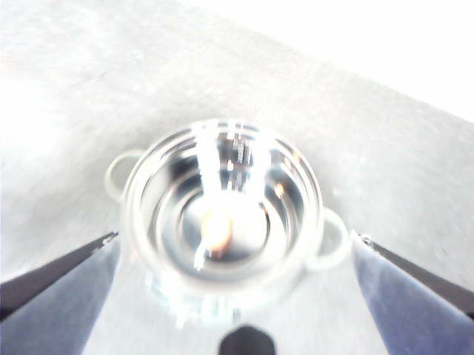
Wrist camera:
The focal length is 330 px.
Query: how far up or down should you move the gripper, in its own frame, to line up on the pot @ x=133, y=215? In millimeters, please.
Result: Move the gripper 113 mm down.
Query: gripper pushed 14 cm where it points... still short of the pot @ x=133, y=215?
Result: Yes
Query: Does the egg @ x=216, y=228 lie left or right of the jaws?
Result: From what I can see, left.
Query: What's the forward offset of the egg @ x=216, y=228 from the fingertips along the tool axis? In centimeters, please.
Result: Roughly 32.6 cm.
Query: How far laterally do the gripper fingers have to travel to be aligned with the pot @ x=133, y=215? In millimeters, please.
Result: Looks like 128 mm to the left.
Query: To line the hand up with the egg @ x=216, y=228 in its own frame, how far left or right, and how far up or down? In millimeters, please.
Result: Go 39 mm to the left and 184 mm down.
